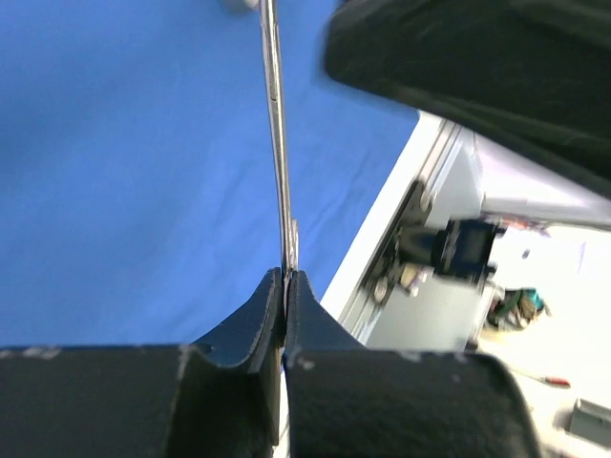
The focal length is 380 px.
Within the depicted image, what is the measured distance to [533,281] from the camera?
1.341ft

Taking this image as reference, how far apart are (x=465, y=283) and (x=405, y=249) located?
0.095 metres

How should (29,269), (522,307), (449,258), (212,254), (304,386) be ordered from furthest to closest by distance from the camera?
(522,307)
(449,258)
(212,254)
(29,269)
(304,386)

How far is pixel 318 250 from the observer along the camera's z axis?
0.410m

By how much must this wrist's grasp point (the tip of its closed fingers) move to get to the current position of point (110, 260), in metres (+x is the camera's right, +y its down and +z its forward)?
(-0.125, 0.001, 0.101)

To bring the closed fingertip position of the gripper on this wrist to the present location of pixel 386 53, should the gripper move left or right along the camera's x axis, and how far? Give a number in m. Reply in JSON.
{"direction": "right", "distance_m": 0.020}

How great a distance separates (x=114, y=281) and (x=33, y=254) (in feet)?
0.166

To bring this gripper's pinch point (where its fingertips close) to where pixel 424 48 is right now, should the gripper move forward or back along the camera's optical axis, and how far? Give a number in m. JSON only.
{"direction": "back", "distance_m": 0.083}

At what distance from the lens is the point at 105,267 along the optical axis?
0.249m

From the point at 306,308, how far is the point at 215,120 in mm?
232

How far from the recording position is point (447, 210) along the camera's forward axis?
2.170 feet

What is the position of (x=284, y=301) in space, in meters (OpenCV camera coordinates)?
(-0.005, 0.020, 0.110)

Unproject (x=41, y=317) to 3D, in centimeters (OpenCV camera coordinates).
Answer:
(-15.9, 5.1, 22.6)

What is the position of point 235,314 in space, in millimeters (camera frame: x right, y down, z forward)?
(-18, 21, 98)

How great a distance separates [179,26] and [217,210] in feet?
0.445

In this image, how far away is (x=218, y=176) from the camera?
302 mm

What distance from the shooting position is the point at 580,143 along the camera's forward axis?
0.069 metres

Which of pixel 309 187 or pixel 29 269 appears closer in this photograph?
pixel 29 269

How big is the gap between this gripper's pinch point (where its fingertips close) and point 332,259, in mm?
286

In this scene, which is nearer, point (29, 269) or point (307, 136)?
point (29, 269)

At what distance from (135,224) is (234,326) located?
0.658 ft

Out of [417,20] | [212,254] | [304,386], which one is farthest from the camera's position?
[212,254]

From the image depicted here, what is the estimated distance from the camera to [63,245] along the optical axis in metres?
0.229

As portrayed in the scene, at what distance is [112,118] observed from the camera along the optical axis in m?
0.239

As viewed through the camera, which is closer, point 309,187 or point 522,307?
point 309,187

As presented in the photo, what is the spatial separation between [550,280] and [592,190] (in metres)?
0.390

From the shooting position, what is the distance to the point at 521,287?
422mm
